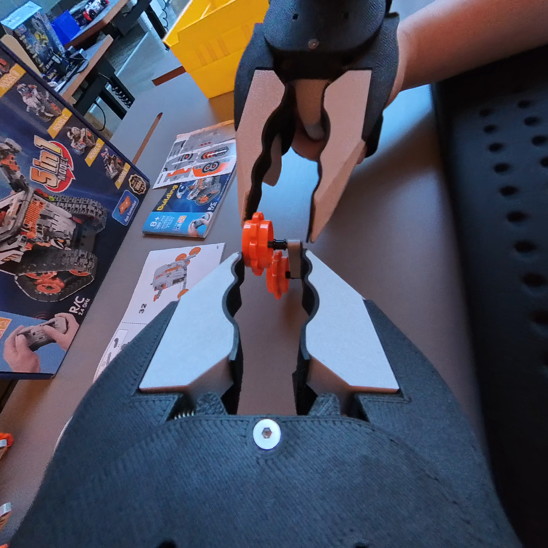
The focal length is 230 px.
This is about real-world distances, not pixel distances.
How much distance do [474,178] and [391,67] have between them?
0.330ft

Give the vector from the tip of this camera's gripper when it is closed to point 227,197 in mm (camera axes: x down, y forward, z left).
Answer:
(-88, 154, 62)

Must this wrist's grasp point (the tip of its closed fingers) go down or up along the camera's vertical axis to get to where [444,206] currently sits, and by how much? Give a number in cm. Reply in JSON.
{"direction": "up", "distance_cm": 4.2}

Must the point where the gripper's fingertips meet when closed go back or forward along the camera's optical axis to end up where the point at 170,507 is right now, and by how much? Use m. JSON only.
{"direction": "back", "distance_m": 0.112}

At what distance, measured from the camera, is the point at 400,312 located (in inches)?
6.71

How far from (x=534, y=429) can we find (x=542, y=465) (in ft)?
0.045

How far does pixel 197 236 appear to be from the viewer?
290 millimetres

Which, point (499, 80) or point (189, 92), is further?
point (189, 92)

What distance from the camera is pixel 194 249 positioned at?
0.934ft

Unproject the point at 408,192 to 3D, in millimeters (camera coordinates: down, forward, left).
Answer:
(-74, 208, -122)

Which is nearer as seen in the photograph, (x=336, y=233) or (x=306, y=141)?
(x=306, y=141)

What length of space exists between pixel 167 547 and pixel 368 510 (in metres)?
0.034

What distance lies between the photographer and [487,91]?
0.196 m

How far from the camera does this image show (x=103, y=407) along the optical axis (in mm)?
59

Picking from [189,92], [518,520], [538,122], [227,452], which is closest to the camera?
[227,452]

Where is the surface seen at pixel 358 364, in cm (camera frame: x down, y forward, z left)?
(2.7, 6.9, -2.5)

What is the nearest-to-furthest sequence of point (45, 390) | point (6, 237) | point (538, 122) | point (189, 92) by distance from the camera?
point (538, 122)
point (6, 237)
point (45, 390)
point (189, 92)

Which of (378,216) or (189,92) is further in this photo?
(189,92)

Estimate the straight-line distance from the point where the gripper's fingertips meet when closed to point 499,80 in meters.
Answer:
0.248

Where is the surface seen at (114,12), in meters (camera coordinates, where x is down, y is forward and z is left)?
(-1.832, 1.614, 1.119)

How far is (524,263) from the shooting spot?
0.442 feet

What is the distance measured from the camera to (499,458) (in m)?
0.115

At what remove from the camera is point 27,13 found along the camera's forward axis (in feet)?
4.607

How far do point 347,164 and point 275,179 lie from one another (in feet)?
0.251

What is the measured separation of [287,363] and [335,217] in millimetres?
144

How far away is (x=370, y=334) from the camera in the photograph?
7.8 cm

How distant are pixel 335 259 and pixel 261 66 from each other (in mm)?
149
